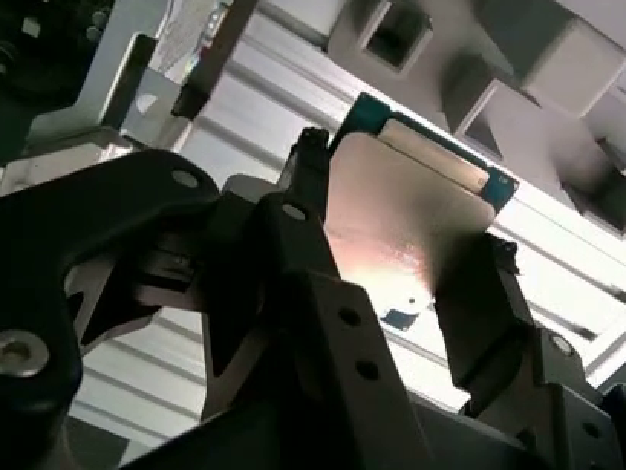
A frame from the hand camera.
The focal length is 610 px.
Between the spot at pixel (623,198) and the spot at pixel (461,268), the object deeper in the scene is the spot at pixel (623,198).
The distance from the spot at pixel (461,268) to the spot at pixel (78,215) is 9.4cm.
Depth-wise, of the cpu near (409,225) and the spot at pixel (361,378), the nearer is the spot at pixel (361,378).
